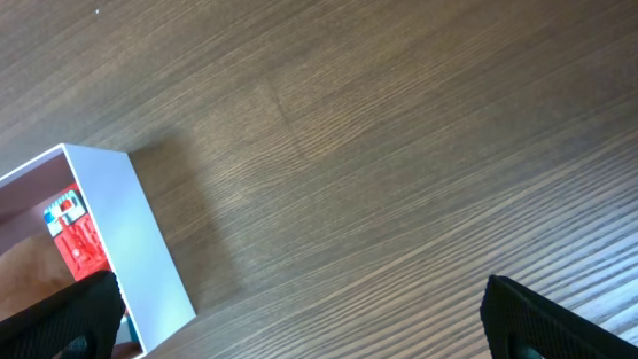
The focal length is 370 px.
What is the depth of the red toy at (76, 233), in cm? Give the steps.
Physical size ≈ 3.9 cm
Edge pixels: (56, 242), (94, 226)
Size in pixels = sqrt((94 - 56)^2 + (242 - 226)^2) = 41 px
Depth = focal length * physical size / size in pixels = 370 * 3.9 / 41 = 35.2 cm
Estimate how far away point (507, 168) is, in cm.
34.2
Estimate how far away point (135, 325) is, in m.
0.298
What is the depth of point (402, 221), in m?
0.353
